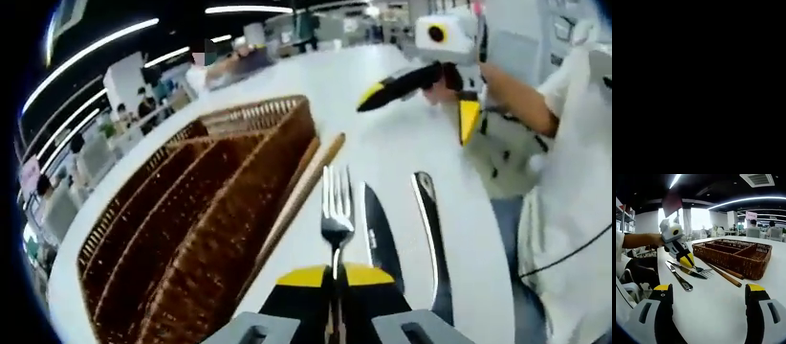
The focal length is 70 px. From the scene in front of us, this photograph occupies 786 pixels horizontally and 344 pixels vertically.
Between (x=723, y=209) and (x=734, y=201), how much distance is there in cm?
210.2

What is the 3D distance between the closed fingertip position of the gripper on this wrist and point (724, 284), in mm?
45

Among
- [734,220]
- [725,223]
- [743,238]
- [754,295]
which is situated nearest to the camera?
[754,295]

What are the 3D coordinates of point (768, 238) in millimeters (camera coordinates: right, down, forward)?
(2076, -593, 1527)

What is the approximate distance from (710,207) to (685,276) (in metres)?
5.75

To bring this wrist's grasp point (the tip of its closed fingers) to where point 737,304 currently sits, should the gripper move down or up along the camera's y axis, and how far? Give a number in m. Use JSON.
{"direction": "down", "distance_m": 0.038}

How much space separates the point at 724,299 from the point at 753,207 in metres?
5.57

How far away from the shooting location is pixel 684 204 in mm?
3837

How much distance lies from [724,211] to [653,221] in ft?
17.99

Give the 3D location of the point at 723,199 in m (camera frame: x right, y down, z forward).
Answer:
(1.276, -3.641, 3.323)

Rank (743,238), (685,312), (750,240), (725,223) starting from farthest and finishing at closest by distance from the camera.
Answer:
(725,223), (743,238), (750,240), (685,312)

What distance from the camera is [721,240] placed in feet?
1.65

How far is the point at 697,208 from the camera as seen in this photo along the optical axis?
4.28 metres

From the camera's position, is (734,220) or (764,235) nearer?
(764,235)

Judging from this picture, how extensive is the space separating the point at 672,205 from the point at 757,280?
111.0 centimetres

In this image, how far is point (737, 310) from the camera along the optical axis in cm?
9.1

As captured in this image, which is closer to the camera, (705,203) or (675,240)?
(675,240)

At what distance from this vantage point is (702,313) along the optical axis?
99mm

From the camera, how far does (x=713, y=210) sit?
4804 millimetres

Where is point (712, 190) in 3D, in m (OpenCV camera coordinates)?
(0.457, -3.317, 2.467)

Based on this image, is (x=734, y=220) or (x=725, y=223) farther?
(x=725, y=223)

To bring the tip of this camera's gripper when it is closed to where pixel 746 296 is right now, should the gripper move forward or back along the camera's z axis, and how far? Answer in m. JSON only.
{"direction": "back", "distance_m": 0.053}

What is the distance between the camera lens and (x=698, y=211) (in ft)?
14.38

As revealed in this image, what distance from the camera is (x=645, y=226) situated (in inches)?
127.02

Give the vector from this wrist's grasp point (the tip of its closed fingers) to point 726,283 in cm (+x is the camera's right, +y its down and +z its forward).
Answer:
(3.6, 1.5, 3.2)

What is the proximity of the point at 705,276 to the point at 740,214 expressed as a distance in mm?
6554

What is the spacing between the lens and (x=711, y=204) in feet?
12.83
